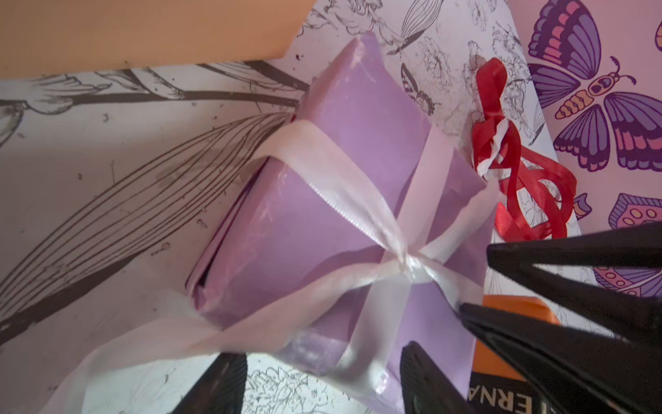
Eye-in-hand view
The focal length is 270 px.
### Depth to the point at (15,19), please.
93 mm

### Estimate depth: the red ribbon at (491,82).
354 mm

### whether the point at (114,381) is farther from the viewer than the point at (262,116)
nope

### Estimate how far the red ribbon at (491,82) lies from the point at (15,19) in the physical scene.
423 mm

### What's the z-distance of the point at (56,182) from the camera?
120 mm

